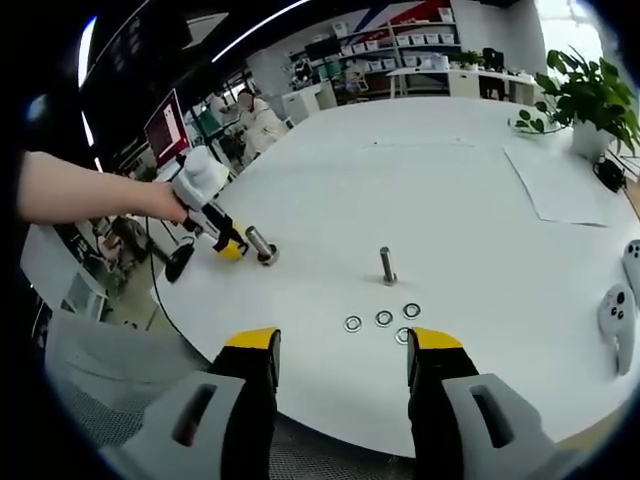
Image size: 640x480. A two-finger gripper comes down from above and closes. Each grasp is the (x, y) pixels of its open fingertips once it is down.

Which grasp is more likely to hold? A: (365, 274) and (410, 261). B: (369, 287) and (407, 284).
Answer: A

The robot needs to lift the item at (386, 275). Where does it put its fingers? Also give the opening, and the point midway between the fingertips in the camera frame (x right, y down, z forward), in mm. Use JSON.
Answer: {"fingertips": [[366, 266], [409, 267]], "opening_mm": 49, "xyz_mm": [58, 31, 228]}

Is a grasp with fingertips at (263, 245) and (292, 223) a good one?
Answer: No

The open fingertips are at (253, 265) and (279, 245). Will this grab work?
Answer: No

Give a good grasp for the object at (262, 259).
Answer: [[250, 254], [270, 234]]

